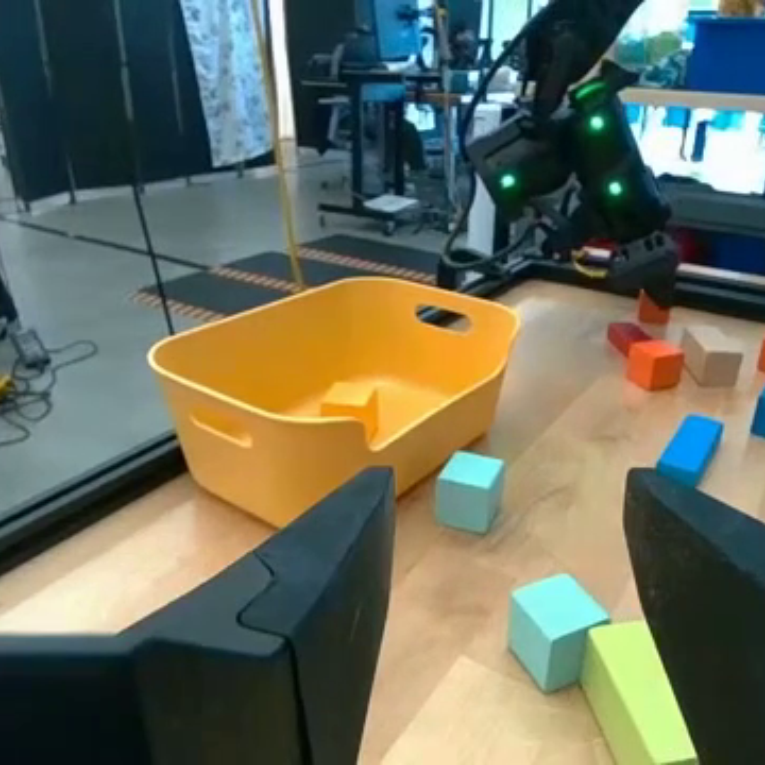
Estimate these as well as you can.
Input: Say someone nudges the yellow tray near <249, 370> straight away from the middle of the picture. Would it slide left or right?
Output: left
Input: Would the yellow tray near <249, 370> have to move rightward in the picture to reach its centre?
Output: yes
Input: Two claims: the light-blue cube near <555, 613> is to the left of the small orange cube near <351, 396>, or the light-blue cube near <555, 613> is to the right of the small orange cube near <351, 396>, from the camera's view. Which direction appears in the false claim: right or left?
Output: left
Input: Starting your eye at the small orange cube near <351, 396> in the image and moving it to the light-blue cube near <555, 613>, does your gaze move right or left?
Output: right
